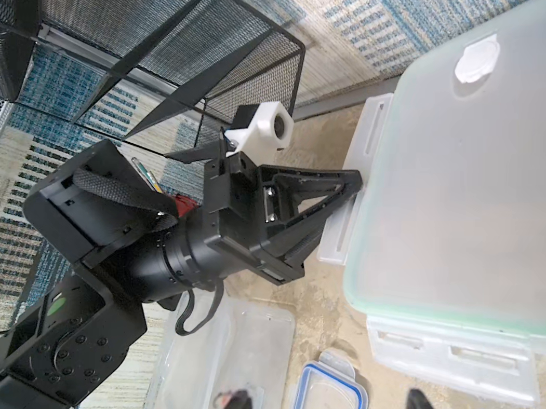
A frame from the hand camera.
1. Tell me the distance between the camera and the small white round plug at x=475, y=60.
21.6 cm
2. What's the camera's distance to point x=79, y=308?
26.5 cm
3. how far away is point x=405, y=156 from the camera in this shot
23.0 cm
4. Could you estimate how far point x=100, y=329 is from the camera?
26.1 cm
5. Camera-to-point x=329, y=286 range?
38.5 cm
